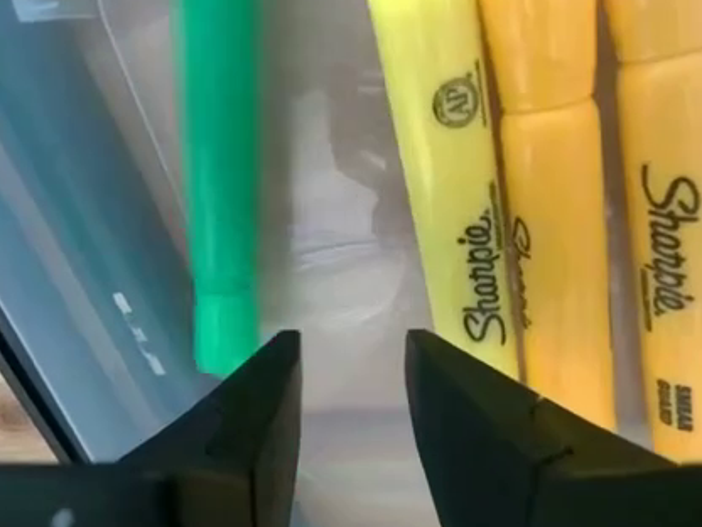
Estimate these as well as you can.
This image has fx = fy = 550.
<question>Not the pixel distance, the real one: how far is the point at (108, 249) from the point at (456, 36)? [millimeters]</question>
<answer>roughly 100 mm</answer>
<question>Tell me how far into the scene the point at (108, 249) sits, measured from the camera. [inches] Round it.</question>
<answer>roughly 5 in</answer>
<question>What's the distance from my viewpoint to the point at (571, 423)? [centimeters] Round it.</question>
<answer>roughly 7 cm</answer>
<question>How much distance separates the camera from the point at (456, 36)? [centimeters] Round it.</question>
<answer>roughly 9 cm</answer>
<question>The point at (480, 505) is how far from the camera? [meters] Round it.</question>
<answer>roughly 0.07 m</answer>
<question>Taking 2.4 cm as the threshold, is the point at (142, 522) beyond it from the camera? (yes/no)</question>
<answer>yes</answer>
